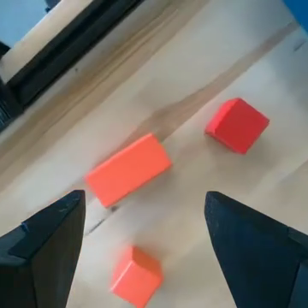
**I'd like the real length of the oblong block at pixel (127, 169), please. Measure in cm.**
approx. 6.0 cm

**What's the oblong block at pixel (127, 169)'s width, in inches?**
approx. 1.2 in

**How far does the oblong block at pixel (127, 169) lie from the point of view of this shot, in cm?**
approx. 20.1 cm

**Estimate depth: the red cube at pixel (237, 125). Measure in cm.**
approx. 19.5 cm

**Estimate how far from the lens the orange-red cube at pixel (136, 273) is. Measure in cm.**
approx. 20.9 cm

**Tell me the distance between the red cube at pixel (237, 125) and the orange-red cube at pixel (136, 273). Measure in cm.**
approx. 13.2 cm

